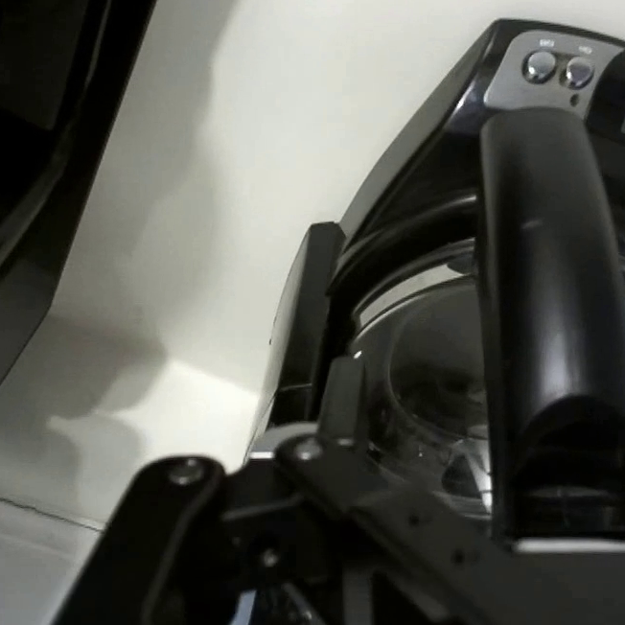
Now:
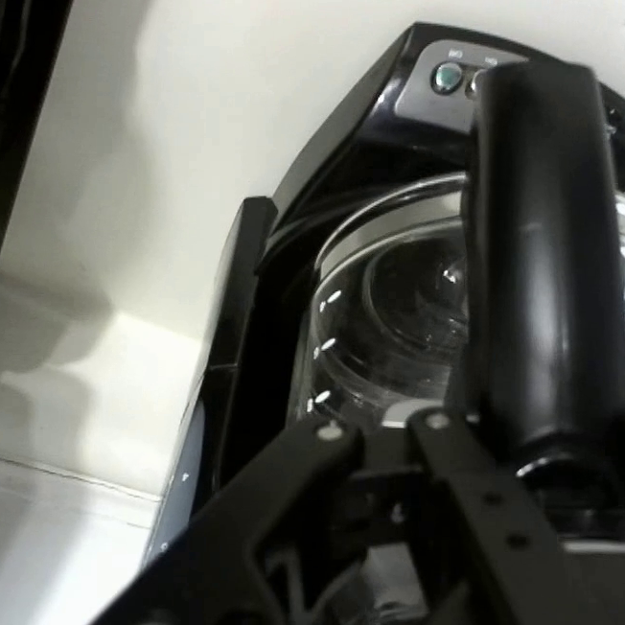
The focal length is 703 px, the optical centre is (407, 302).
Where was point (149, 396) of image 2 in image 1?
[203, 448]
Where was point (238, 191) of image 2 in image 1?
[306, 215]
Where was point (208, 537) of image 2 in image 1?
on the gripper
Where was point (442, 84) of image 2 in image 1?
[534, 73]
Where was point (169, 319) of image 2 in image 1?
[224, 367]
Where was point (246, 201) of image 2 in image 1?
[313, 227]
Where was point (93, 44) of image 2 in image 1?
[166, 58]
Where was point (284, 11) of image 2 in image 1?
[364, 15]
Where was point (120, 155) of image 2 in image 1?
[186, 181]
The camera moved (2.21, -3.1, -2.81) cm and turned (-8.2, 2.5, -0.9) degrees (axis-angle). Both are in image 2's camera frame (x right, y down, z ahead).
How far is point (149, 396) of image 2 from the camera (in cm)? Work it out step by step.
Same point in image 1: (203, 448)
Lens distortion: small
With the camera's turn undone = (203, 448) rotated by (8.2, -2.5, 0.9) degrees = (172, 343)
Parallax in y = 343 - 396 = -53 px
Pixels from centre = 343 - 302 = 41 px
Depth = (focal length · move down - pixels from centre · move ahead) / parallax = (703 · (-3.1) - 41 · (-2.81)) / (-53) = (-2179.3 - (-115.21)) / (-53) = -2064.09 / (-53) = 38.9 cm
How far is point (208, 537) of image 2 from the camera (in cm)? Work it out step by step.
Same point in image 1: it moves with the camera, so can't triangulate
Estimated depth ≈ 9.5 cm
